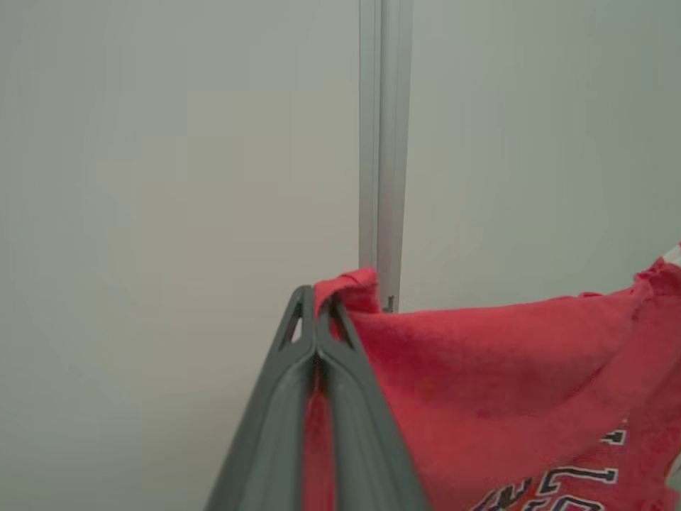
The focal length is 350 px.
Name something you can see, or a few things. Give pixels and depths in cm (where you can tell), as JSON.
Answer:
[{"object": "pale matte wall panels", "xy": [82, 213], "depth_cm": 24.5}, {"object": "red jersey", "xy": [507, 368]}]

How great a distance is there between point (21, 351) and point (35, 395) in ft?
0.127

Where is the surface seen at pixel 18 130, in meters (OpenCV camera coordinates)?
(-0.214, -0.083, 0.213)

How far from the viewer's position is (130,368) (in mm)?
290

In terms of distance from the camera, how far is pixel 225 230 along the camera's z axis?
0.311 metres

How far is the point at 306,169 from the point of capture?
0.343 metres

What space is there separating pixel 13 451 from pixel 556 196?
0.742 m

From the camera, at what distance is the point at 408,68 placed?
386 mm

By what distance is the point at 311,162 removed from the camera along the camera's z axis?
34.4 centimetres

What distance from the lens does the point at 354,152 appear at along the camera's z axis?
37.1cm

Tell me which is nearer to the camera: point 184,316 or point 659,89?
point 184,316

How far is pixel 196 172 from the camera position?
0.285 meters

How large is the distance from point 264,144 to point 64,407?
0.275 metres

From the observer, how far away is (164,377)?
309mm

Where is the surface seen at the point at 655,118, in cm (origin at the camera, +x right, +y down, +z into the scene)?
(58.0, -25.3, 64.1)

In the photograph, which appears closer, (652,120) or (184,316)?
(184,316)

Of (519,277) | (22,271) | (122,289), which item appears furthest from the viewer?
(519,277)

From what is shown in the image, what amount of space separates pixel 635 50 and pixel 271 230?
684 millimetres
